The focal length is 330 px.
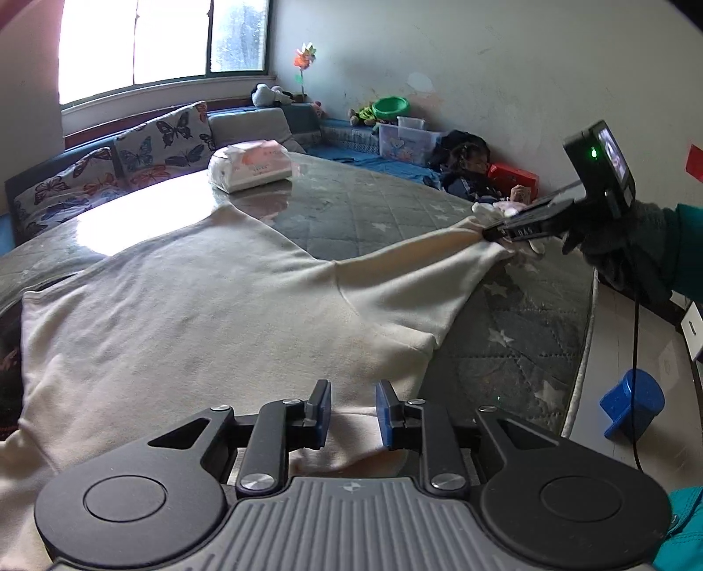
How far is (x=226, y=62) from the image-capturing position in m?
2.224

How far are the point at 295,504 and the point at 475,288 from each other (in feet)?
0.891

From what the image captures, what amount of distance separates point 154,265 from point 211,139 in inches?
72.87

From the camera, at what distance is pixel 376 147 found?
82.97 inches

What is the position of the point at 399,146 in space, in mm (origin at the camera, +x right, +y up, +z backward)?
(307, 1092, -1975)

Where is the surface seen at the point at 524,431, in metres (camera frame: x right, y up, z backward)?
(0.050, -0.036, -0.082)

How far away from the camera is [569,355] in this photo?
225 millimetres

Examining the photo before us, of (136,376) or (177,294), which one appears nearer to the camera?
(136,376)

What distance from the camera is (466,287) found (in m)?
0.277

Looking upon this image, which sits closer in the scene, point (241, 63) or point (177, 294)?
point (177, 294)

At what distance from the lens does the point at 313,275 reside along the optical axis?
26.6 cm

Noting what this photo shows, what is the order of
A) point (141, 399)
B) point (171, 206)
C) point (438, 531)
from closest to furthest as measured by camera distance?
point (438, 531)
point (141, 399)
point (171, 206)

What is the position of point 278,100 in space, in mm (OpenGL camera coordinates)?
(-574, 1594, -2080)

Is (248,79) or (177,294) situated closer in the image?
(177,294)

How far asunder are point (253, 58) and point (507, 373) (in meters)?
3.509

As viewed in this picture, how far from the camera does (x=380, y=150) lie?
208.7 cm

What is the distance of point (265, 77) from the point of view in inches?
99.16

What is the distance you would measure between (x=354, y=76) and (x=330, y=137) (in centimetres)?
58.0

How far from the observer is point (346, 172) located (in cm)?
57.9

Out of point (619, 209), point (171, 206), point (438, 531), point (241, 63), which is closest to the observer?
point (438, 531)

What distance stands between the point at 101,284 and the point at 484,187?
169.8 centimetres

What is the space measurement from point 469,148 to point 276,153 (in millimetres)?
1380

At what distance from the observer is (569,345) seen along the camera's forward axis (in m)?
0.235
